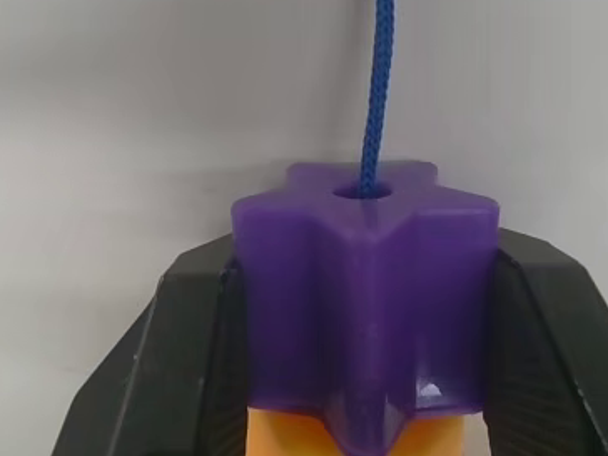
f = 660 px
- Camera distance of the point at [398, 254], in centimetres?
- approximately 7.5 centimetres
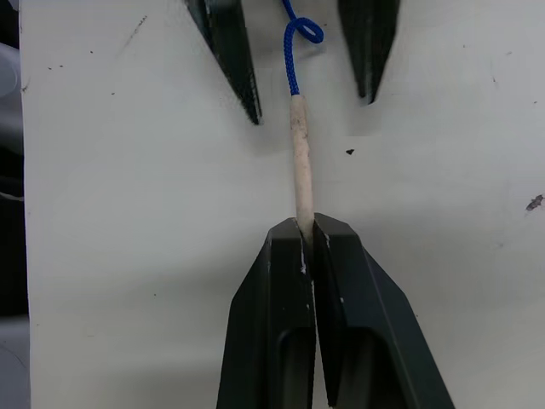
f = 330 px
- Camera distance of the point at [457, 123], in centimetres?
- approximately 11.2 centimetres
